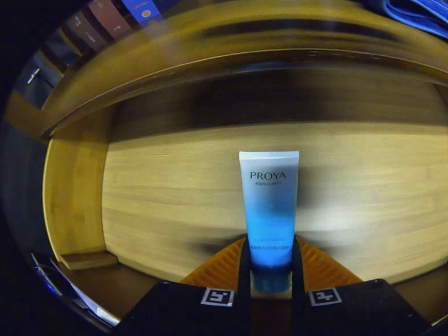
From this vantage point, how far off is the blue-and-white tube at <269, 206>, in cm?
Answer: 10.3 cm.
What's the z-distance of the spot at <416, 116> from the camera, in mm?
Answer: 105 mm.
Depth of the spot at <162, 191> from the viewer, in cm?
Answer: 17.7 cm.
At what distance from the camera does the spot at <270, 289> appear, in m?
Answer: 0.111 m.
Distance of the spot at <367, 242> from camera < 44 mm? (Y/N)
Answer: N.
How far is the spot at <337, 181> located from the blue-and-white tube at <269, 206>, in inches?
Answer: 2.7 in.
